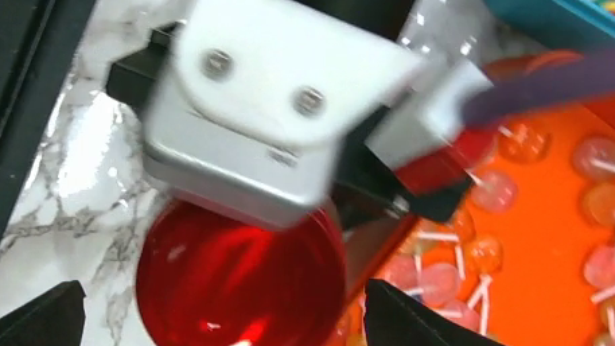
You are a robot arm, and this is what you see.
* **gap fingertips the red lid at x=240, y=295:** 0.6 centimeters
